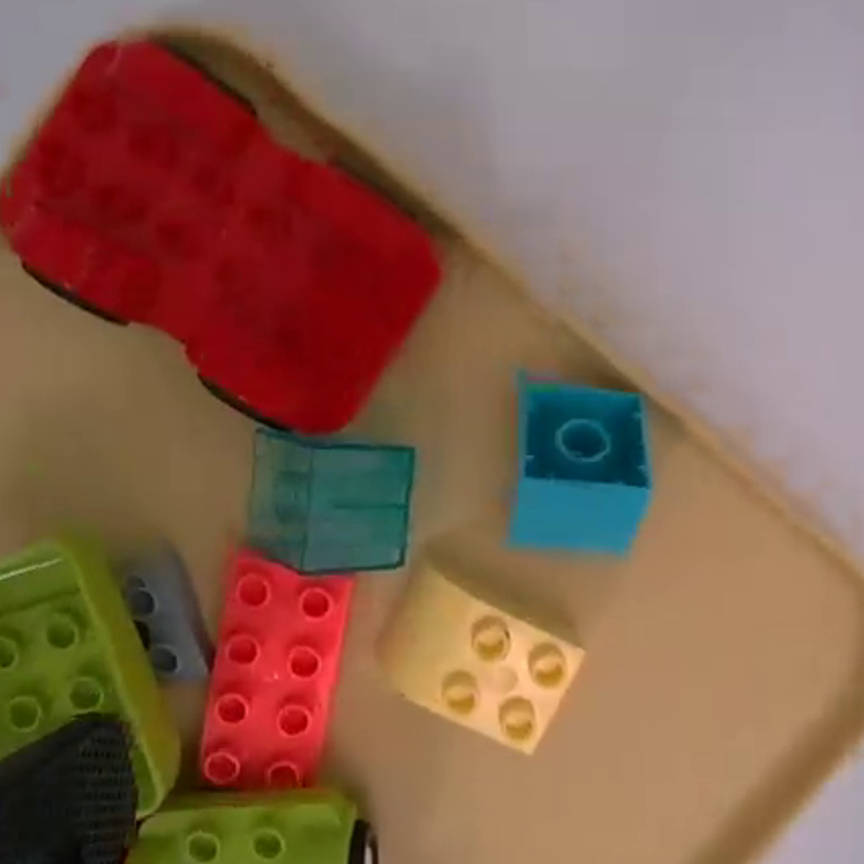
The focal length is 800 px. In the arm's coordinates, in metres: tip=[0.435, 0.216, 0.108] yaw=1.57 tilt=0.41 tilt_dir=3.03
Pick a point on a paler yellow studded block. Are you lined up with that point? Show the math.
Paler yellow studded block: at (464, 655)
Going straight down, the gripper lands at: (494, 569)
Offset right in the image ≈ -0.008 m
Offset up in the image ≈ -0.019 m
Image right, in the arm's axes = (cos(yaw), sin(yaw)) = (cos(1.57), sin(1.57)) = (0.001, 1.000)
Image up, in the arm's axes = (-sin(yaw), cos(yaw)) = (-1.000, 0.001)
Move = offset right · image right + offset up · image up = -0.008 · (0.001, 1.000) + (-0.019) · (-1.000, 0.001) = (0.019, -0.008) m
New position = tip + move = (0.435, 0.216) + (0.019, -0.008) = (0.454, 0.208) m
Length of the move = √(0.019² + (-0.008)²) = 0.021 m
Lined up (within 0.02 m)? 0.021 ≥ 0.02, so no
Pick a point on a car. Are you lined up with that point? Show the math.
Car: at (153, 204)
Going straight down, the gripper lands at: (494, 569)
Offset right in the image ≈ -0.079 m
Offset up in the image ≈ 0.093 m
Image right, in the arm's axes = (cos(yaw), sin(yaw)) = (cos(1.57), sin(1.57)) = (0.001, 1.000)
Image up, in the arm's axes = (-sin(yaw), cos(yaw)) = (-1.000, 0.001)
Move = offset right · image right + offset up · image up = -0.079 · (0.001, 1.000) + 0.093 · (-1.000, 0.001) = (-0.093, -0.079) m
New position = tip + move = (0.435, 0.216) + (-0.093, -0.079) = (0.342, 0.137) m
Length of the move = √((-0.093)² + (-0.079)²) = 0.122 m
Lined up (within 0.02 m)? 0.122 ≥ 0.02, so no
